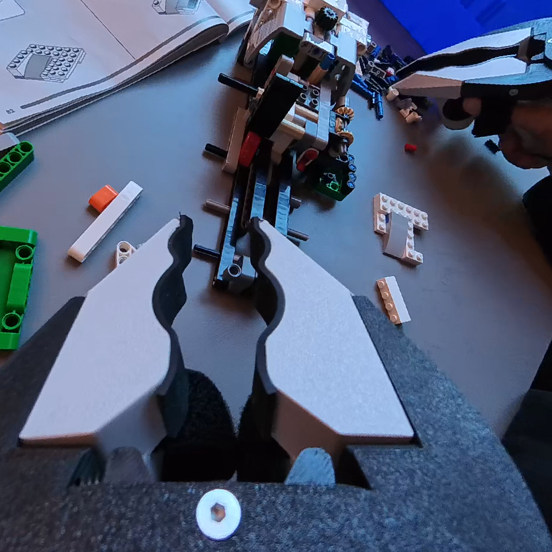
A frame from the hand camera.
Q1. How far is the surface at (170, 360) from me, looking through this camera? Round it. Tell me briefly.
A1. 8 centimetres, roughly.

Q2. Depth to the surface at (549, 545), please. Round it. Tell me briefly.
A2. 6 centimetres.

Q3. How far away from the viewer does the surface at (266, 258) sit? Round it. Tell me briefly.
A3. Estimated at 11 centimetres.

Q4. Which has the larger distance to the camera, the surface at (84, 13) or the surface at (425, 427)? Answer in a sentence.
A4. The surface at (84, 13) is deeper.

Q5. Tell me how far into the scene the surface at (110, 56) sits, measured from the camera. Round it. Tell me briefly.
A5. About 21 centimetres from the camera.

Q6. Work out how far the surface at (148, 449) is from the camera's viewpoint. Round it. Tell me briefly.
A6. Close to 7 centimetres.

